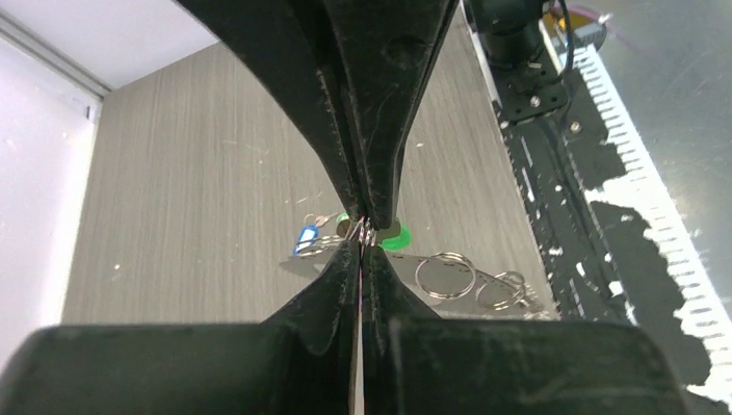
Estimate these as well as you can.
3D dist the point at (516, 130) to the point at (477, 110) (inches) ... 2.2
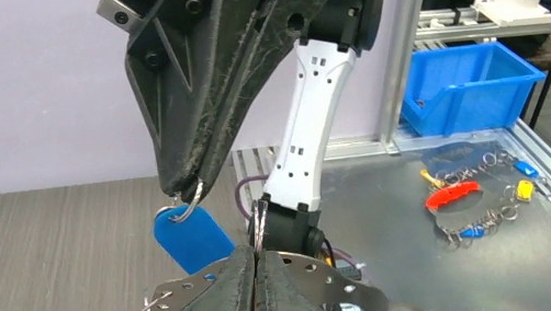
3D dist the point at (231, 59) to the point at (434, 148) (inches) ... 31.5
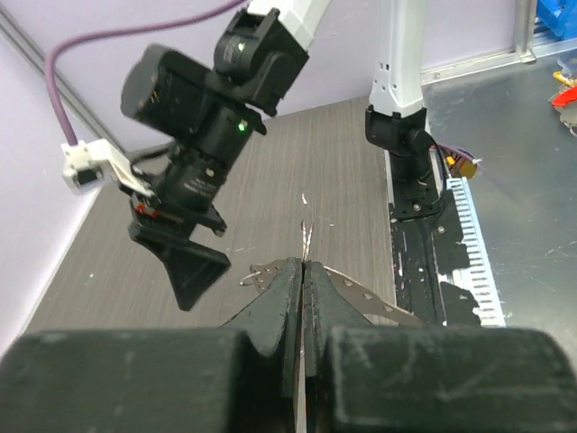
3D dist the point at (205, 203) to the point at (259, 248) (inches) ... 11.8
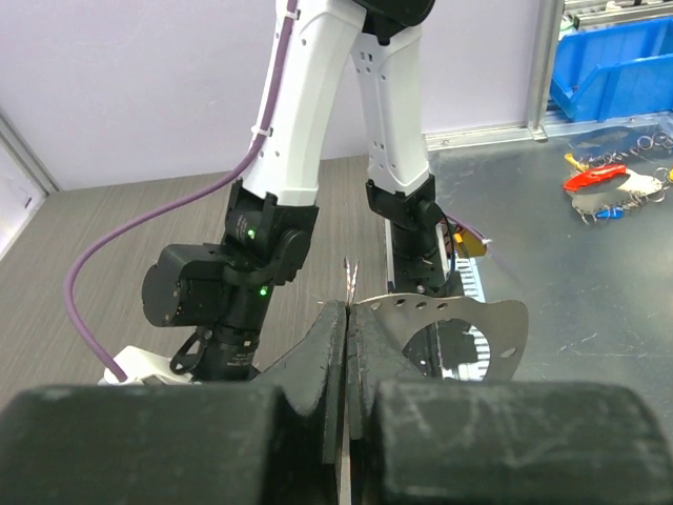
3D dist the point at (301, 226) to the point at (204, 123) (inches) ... 22.0
